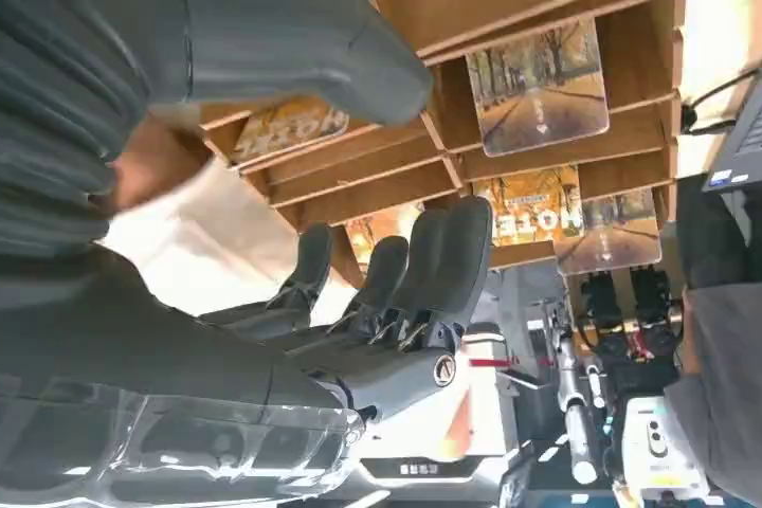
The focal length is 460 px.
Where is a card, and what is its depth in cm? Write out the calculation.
Location: (538, 85)
Edges: (474, 102), (601, 75)
Size in the image = sqrt((601 - 474)**2 + (102 - 75)**2) = 130 px
True size ~ 5.4 cm
Distance = focal length * true size / size in the image = 460 * 5.4 / 130 = 19.1 cm
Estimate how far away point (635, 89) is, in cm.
19.3
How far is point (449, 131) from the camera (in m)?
0.220
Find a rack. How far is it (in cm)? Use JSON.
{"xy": [379, 168], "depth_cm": 23.1}
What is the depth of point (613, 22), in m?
0.204
